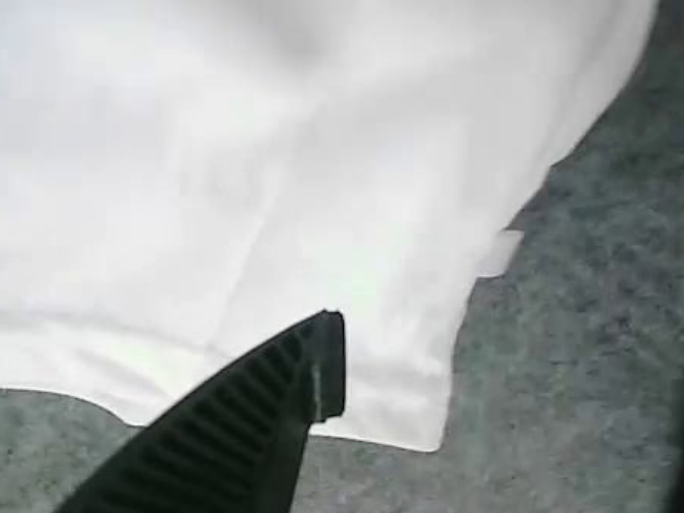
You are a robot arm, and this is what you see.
is the surface at (534, 94) nearer to camera compared to the surface at (125, 432)
(Y/N)
Y
closer one? the surface at (478, 29) / the surface at (266, 498)
the surface at (266, 498)
How far into the scene is the surface at (297, 65), counting from the camera (mm)?
168 mm
Tell me how far into the scene the surface at (22, 65) sits, measured from the camera. (in mm)
175 mm
